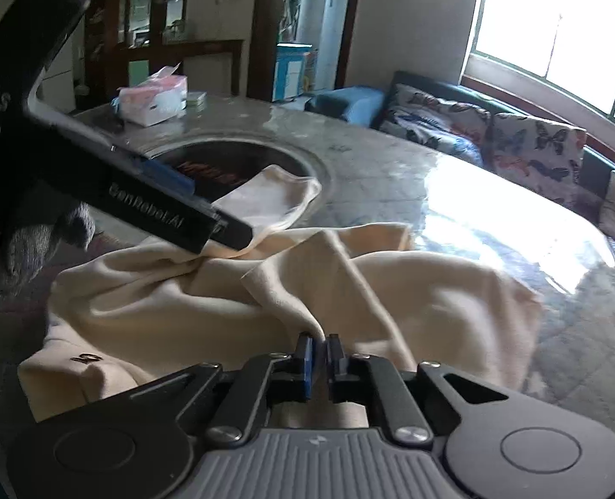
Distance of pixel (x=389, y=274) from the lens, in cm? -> roughly 20.7 cm
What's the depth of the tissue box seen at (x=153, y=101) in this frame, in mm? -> roughly 488 mm
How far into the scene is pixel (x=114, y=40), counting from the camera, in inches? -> roughly 115.3 in
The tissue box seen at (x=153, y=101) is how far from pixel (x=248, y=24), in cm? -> roughly 227.3 cm
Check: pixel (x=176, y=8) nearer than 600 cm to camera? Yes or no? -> yes
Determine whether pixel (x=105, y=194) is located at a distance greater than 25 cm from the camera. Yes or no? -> no
